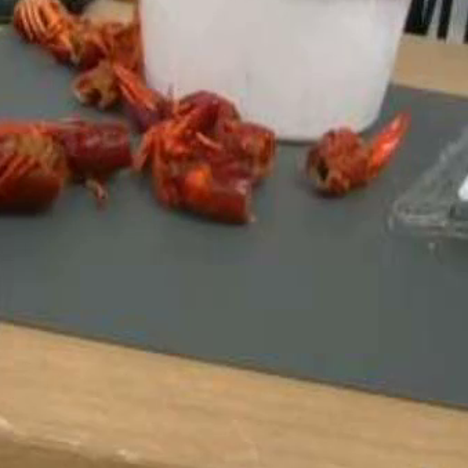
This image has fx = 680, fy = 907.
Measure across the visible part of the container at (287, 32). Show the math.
Real size ≈ 18.1 cm
Edge pixels: (139, 1), (395, 56)
Size in the image = √((395 − 139)² + (56 − 1)²) = 262 px
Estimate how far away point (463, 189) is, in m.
0.381
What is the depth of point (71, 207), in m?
0.354
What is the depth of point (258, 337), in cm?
28.2
